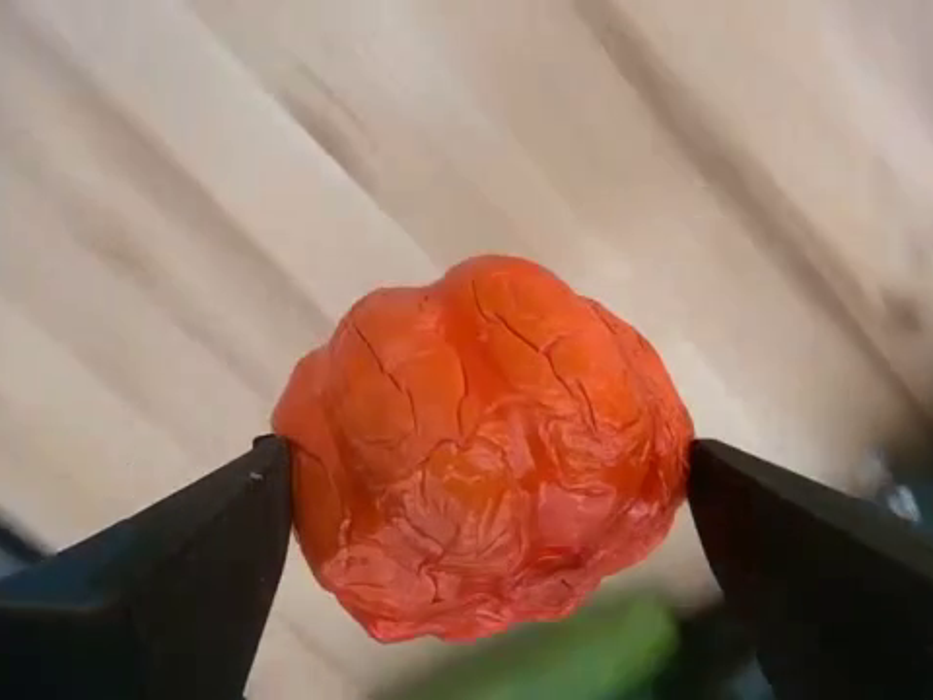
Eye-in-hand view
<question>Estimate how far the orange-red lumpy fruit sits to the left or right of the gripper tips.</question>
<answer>left: 0.4 centimetres</answer>
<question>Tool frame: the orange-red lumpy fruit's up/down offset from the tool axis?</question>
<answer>up: 1.0 centimetres</answer>
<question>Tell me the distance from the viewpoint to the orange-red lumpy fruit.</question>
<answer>9.3 centimetres</answer>
